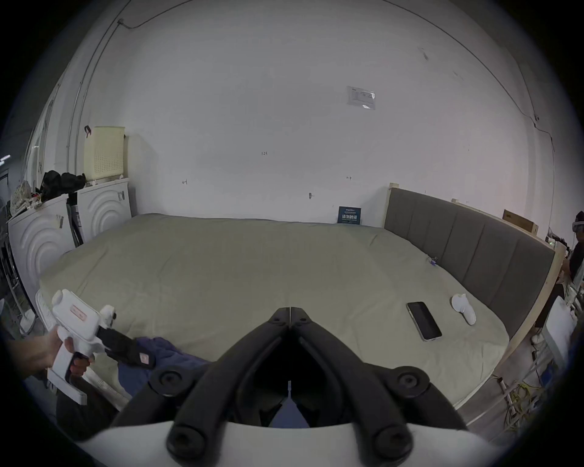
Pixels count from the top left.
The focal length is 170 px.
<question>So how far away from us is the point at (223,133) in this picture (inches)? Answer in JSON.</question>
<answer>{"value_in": 40.9}</answer>
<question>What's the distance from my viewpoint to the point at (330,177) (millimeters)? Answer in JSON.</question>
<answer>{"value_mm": 1152}</answer>
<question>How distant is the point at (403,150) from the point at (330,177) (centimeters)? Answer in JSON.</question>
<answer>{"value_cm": 65.1}</answer>
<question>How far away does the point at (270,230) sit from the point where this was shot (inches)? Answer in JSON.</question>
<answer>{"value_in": 38.7}</answer>
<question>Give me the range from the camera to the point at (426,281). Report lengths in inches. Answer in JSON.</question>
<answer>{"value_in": 20.0}</answer>
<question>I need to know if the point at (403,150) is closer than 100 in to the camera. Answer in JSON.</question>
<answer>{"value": true}</answer>
